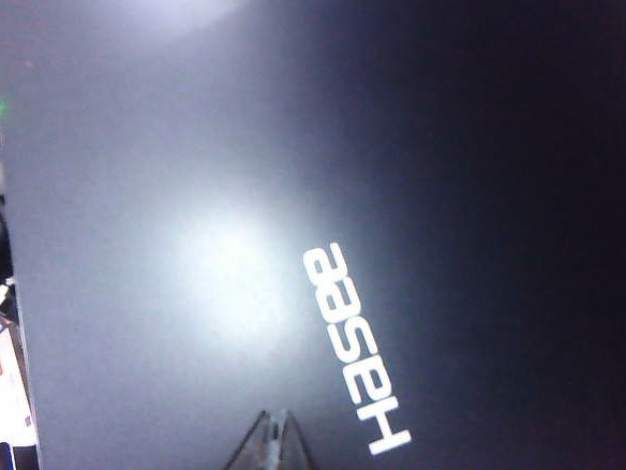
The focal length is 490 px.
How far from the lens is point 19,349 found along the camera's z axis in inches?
18.38

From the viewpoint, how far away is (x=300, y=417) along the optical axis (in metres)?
0.183

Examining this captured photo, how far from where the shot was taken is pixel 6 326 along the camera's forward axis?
482 millimetres

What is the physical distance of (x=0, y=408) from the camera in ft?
1.565
